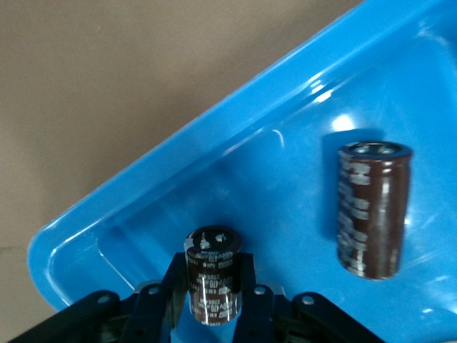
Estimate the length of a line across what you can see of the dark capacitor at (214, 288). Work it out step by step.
Physical span: about 5.3 cm
Opposite edges: (211, 226), (216, 325)
Span in the image = sqrt((216 - 211)^2 + (325 - 226)^2) = 99 px
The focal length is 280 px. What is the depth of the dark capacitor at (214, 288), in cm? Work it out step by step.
Distance from the camera = focal length * physical span / span in the image = 280 * 5.3 / 99 = 15.0 cm
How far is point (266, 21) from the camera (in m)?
0.125
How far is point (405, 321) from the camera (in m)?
0.174
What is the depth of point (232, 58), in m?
0.132
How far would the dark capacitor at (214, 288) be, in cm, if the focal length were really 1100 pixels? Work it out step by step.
Distance from the camera = focal length * physical span / span in the image = 1100 * 5.3 / 99 = 58.9 cm
